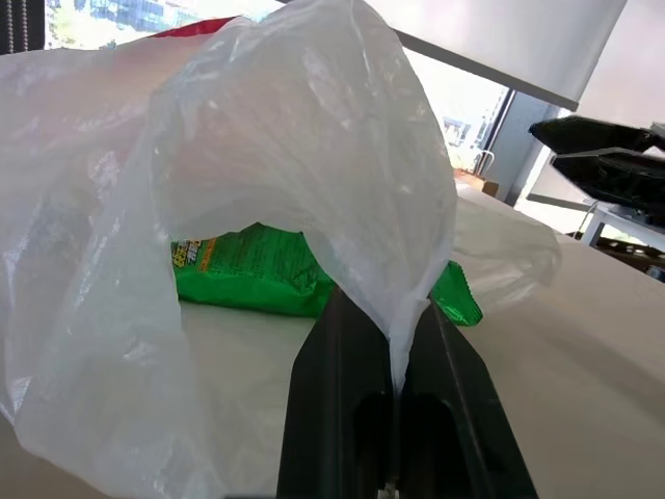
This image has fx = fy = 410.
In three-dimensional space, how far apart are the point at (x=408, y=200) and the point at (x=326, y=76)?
3.6 cm

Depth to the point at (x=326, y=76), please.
9.4 cm

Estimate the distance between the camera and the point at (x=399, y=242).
7.5 cm

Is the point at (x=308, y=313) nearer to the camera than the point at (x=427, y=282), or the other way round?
The point at (x=427, y=282)

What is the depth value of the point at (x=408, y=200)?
8.2 cm

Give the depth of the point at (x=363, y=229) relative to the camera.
7.8 cm

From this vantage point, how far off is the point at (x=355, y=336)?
6.6 cm

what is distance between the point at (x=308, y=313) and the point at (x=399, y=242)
17.6 cm

